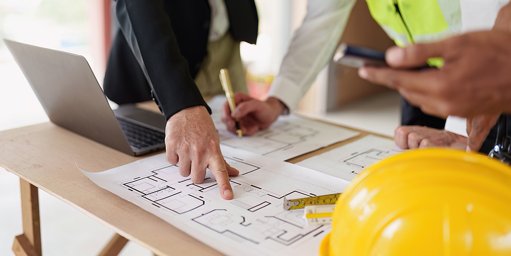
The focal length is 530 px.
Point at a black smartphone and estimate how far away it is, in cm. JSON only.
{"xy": [358, 56], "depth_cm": 70.4}
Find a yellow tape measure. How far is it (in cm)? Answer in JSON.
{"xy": [310, 201], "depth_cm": 84.2}
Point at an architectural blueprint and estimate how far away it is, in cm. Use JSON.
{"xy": [281, 135], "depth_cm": 119.5}
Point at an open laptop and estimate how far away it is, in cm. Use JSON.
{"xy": [86, 100], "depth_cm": 101.5}
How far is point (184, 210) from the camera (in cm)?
82.8
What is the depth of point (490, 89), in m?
0.653
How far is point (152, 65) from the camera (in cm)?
101.8
